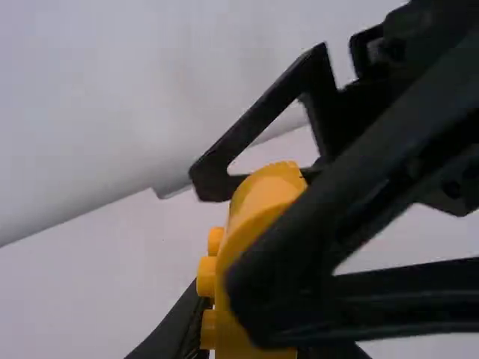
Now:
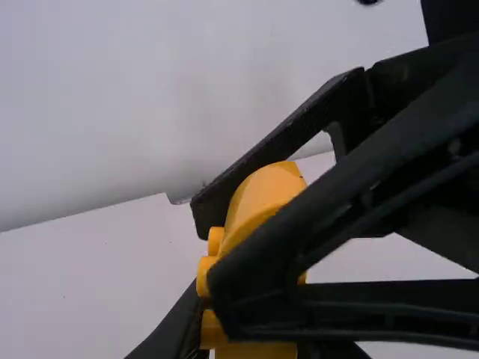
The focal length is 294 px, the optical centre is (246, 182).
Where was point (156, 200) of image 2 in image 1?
[143, 196]
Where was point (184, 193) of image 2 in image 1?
[171, 185]
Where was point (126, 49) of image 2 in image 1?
[82, 44]
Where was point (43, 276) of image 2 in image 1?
[40, 291]
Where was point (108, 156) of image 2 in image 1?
[86, 159]
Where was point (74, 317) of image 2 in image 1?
[77, 329]
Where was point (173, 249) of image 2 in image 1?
[167, 246]
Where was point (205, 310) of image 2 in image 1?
on the gripper
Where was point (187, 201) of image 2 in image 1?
[175, 193]
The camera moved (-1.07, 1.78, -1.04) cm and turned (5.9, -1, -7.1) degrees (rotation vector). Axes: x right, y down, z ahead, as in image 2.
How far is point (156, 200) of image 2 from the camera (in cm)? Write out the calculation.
Match in image 1: (143, 196)
Lens distortion: small
Corrected for the turn = (143, 196) rotated by (-5.9, 1, 7.1) degrees = (145, 214)
Shift in y = 214 - 200 = 14 px
Pixels from centre = 214 - 182 = 32 px
Depth = (focal length * move down - pixels from centre * move ahead) / shift = (294 * 1.78 - 32 * (-1.04)) / 14 = (523.32 - (-33.28)) / 14 = 556.6 / 14 = 39.8 cm
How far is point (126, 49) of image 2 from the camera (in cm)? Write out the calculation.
Match in image 1: (82, 44)
Lens distortion: small
Corrected for the turn = (82, 44) rotated by (-5.9, 1, 7.1) degrees = (111, 63)
Shift in x = 111 - 126 = -15 px
Pixels from centre = 111 - 246 = -135 px
Depth = (focal length * move right - pixels from centre * move ahead) / shift = (294 * (-1.07) - (-135) * (-1.04)) / (-15) = (-314.58 - 140.4) / (-15) = -454.98 / (-15) = 30.3 cm
